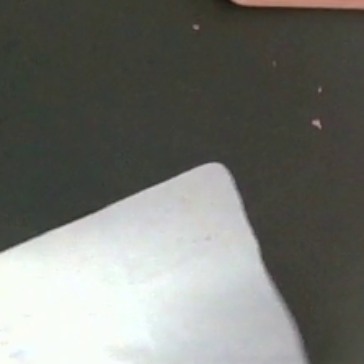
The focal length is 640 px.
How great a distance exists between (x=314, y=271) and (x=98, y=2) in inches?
5.94

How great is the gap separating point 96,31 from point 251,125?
8.3 centimetres

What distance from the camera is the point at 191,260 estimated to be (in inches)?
9.85

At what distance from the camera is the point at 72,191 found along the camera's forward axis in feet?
0.727

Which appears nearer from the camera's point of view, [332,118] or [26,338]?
[26,338]

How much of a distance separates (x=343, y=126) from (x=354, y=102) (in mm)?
18

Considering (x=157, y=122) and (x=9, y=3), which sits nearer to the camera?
(x=9, y=3)

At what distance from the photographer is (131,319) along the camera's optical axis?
229mm

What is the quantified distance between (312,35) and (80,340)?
0.623 feet

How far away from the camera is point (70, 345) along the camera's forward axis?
213 millimetres

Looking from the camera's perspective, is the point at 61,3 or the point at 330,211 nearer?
the point at 61,3

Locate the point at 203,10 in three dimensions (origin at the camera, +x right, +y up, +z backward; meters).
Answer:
(0.009, 0.073, -0.274)

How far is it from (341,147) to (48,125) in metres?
0.159

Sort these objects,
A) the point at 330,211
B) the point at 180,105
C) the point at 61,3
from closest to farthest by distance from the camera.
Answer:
the point at 61,3
the point at 180,105
the point at 330,211

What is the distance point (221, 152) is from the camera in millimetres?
268

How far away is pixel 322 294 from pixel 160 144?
107 millimetres

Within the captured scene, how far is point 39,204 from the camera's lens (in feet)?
0.700

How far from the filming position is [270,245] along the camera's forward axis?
278 millimetres

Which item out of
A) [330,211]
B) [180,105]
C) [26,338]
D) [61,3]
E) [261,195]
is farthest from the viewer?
[330,211]

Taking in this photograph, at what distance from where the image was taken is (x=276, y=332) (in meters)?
0.273

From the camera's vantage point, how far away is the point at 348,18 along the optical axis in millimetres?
340

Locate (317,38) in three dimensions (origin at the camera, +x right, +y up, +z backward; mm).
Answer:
(67, 71, -320)

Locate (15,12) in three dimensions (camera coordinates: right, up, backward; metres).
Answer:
(-0.058, 0.059, -0.218)
